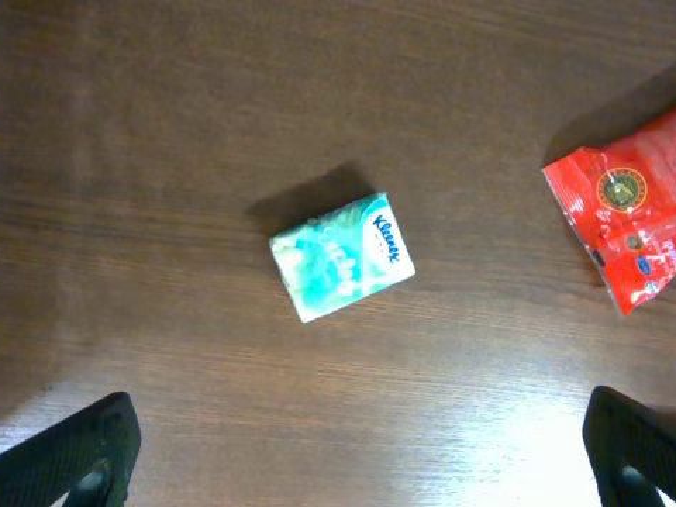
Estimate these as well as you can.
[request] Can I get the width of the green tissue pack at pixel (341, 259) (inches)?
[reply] ~2.9in
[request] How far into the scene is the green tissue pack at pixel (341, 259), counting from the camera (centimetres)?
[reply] ~26.4cm
